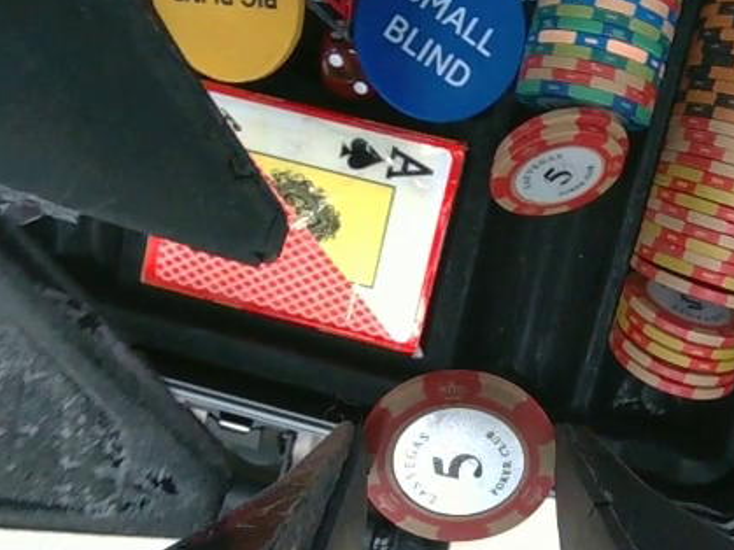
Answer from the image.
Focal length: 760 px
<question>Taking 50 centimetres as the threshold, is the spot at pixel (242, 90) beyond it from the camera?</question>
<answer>nope</answer>
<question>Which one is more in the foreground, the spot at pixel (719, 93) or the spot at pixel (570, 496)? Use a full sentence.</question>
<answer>Between the spot at pixel (719, 93) and the spot at pixel (570, 496), the one closer to the camera is the spot at pixel (570, 496).</answer>
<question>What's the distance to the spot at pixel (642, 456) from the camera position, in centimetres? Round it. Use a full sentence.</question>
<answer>The camera is separated from the spot at pixel (642, 456) by 21 centimetres.</answer>
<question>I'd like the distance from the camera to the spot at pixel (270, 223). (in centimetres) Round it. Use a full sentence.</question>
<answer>Measured from the camera, the spot at pixel (270, 223) is 17 centimetres away.</answer>
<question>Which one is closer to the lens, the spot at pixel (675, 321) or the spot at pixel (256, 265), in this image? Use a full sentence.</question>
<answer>Between the spot at pixel (256, 265) and the spot at pixel (675, 321), the nearer to the camera turns out to be the spot at pixel (256, 265).</answer>
